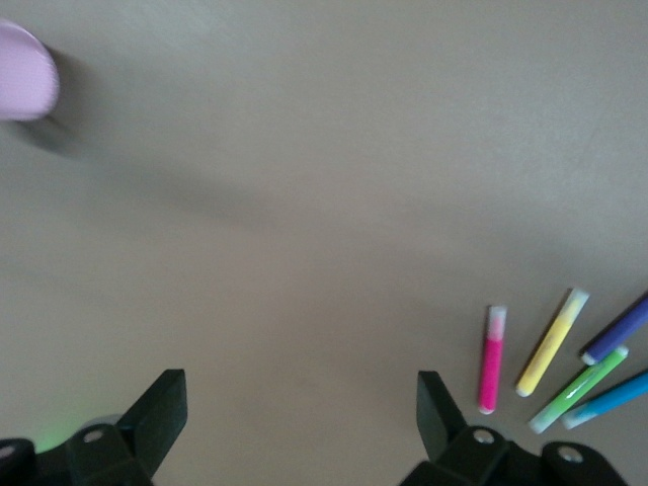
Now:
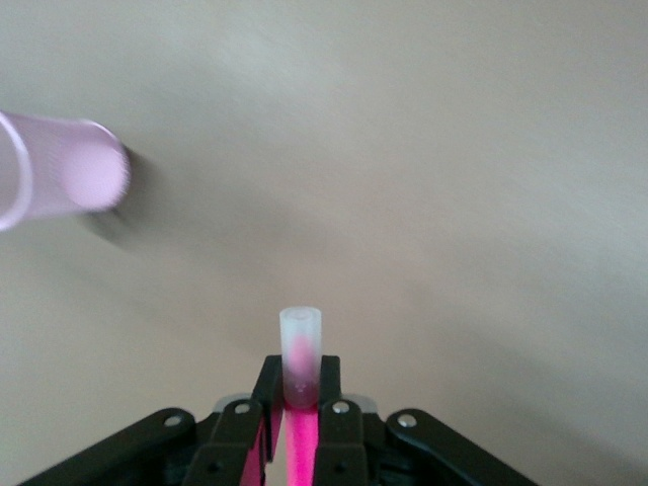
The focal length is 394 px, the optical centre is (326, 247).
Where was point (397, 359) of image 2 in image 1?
[337, 218]
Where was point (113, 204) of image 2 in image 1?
[46, 109]
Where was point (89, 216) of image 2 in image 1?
[20, 126]
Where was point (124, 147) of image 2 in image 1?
[45, 47]
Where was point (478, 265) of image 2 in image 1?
[394, 123]
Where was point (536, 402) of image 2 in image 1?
[450, 233]
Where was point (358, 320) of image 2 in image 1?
[300, 188]
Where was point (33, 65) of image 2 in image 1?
out of view
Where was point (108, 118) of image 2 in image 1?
[21, 16]
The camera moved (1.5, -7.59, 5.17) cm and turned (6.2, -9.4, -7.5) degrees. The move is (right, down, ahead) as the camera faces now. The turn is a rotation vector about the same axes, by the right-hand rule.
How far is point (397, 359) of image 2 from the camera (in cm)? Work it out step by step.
In image 1: (337, 218)
Lens distortion: small
Corrected for the turn = (337, 218) rotated by (-6.2, 9.4, 7.5) degrees = (403, 267)
Parallax in y = 267 - 359 = -92 px
Pixels from centre = 267 - 247 = 20 px
Depth = (focal length * move down - pixels from centre * move ahead) / parallax = (394 * (-7.59) - 20 * 5.17) / (-92) = (-2990.46 - 103.4) / (-92) = -3093.86 / (-92) = 33.6 cm
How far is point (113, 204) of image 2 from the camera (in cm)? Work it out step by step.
In image 1: (46, 109)
Lens distortion: small
Corrected for the turn = (46, 109) rotated by (-6.2, 9.4, 7.5) degrees = (156, 138)
Parallax in y = 138 - 204 = -66 px
Pixels from centre = 138 - 247 = -109 px
Depth = (focal length * move down - pixels from centre * move ahead) / parallax = (394 * (-7.59) - (-109) * 5.17) / (-66) = (-2990.46 - (-563.53)) / (-66) = -2426.93 / (-66) = 36.8 cm
